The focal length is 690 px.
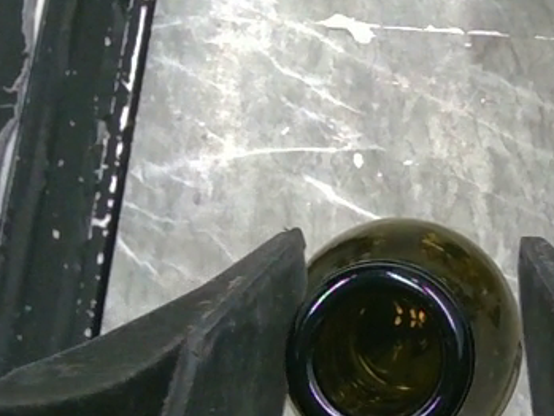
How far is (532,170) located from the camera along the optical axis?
0.380m

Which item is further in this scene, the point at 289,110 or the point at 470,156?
the point at 289,110

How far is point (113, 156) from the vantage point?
432 mm

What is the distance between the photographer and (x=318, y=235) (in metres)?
0.400

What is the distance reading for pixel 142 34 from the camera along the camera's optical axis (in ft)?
1.453

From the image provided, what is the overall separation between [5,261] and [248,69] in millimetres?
174

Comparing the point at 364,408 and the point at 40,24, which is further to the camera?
the point at 40,24

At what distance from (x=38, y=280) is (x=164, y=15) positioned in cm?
17.1

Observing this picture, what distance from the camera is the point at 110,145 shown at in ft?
1.423

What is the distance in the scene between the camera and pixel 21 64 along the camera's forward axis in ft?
1.473

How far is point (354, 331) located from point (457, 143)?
304 mm

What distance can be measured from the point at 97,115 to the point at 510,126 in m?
0.245

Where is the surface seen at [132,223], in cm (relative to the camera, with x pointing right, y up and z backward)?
(-7.9, -0.8, -42.4)

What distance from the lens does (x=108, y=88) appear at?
44.0cm

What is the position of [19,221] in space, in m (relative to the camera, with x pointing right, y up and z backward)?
(-0.142, -0.007, -0.435)

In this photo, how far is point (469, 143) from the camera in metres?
0.391

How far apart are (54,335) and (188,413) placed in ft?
1.159

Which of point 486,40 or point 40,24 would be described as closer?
point 486,40

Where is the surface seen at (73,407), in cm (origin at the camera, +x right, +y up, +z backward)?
(-1.6, -1.7, -6.4)

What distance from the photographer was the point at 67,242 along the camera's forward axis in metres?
0.428

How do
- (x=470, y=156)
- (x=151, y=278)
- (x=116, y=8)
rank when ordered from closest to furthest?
1. (x=470, y=156)
2. (x=151, y=278)
3. (x=116, y=8)

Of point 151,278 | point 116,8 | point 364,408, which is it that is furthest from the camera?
point 116,8

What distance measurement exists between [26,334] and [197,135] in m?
0.143
